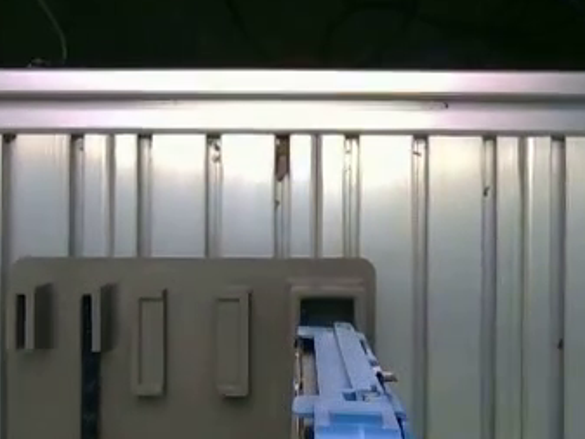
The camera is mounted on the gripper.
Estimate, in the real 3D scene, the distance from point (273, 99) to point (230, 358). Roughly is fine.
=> Around 15 cm.
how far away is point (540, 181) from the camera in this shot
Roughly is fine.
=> Around 40 cm.
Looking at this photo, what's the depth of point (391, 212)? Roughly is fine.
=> Around 40 cm.
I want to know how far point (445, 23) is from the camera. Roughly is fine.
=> Around 122 cm.
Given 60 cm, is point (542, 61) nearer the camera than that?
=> No.
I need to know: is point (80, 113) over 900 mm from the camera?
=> No.
